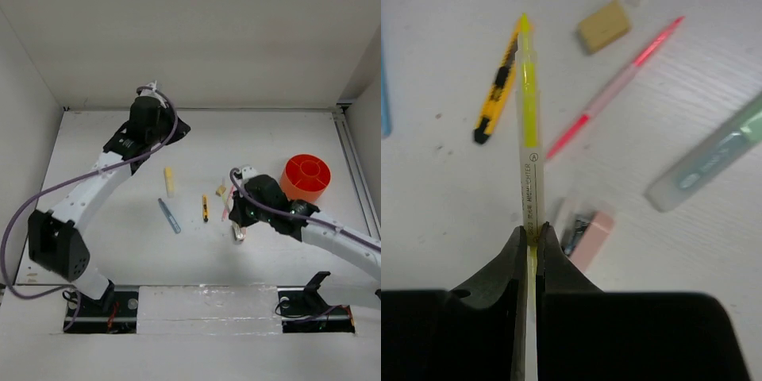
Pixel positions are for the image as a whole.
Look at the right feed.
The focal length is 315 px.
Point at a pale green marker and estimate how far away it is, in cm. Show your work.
Location: (725, 146)
Endpoints: (714, 131), (736, 158)
Apparent size = √((736 − 714)² + (158 − 131)²) = 35 px
True size ≈ 2.5 cm
Depth = focal length × true size ÷ apparent size = 315 × 2.5 ÷ 35 = 22.5 cm
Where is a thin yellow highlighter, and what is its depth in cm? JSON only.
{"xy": [529, 135], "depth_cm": 12.1}
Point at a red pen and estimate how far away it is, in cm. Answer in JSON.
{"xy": [613, 88], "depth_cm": 23.4}
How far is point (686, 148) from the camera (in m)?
0.231
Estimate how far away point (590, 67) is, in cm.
23.7
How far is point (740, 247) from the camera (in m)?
0.232
